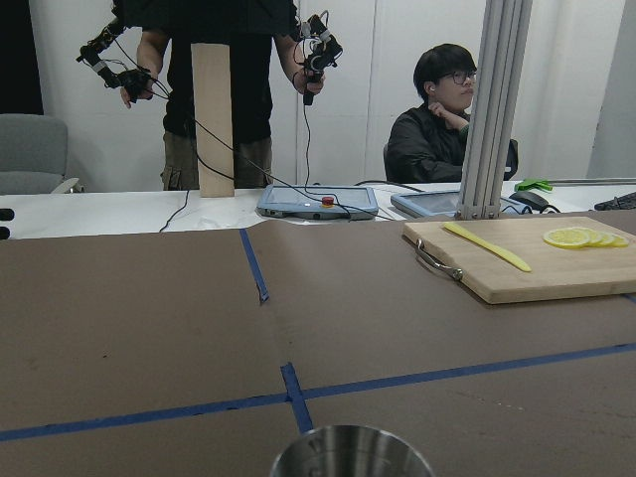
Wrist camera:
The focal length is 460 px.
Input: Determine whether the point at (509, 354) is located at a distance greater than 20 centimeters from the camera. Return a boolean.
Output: true
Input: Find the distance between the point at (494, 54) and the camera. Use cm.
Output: ~68.6 centimeters
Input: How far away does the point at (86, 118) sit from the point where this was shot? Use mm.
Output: ~2331 millimeters
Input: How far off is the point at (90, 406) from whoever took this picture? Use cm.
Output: ~32.5 centimeters
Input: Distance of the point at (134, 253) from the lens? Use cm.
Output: ~59.6 centimeters
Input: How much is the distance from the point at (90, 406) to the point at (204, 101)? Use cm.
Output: ~100.5 centimeters
